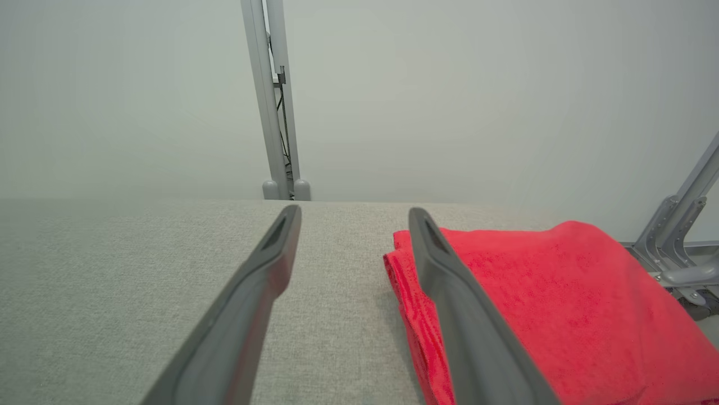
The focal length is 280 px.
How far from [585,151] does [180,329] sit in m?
0.823

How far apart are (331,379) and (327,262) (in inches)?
4.42

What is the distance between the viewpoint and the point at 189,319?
0.709 feet

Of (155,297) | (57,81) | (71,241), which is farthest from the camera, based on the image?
(57,81)

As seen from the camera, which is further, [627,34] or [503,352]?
[627,34]

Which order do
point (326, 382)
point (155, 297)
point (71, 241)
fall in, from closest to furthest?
point (326, 382) < point (155, 297) < point (71, 241)

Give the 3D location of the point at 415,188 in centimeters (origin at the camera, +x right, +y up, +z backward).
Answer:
(14.6, 2.5, -69.8)

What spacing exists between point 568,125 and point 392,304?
0.625m

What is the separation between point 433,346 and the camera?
17.1cm

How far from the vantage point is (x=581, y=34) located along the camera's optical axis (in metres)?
0.507

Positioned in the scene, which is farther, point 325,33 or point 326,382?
point 325,33

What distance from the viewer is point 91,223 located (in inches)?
13.14

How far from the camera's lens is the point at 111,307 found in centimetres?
22.3

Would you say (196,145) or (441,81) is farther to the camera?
(196,145)

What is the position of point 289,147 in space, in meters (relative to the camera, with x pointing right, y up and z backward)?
(-0.163, 0.122, -0.647)

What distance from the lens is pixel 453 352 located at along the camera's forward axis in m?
0.066

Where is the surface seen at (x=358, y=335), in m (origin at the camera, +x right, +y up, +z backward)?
(0.000, -0.106, -0.210)

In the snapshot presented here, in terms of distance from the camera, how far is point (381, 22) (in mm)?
510

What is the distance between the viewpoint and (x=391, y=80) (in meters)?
0.564

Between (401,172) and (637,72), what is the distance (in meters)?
0.528

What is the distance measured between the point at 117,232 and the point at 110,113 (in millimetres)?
447

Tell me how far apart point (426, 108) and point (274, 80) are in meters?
0.331

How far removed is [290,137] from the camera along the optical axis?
63.4cm
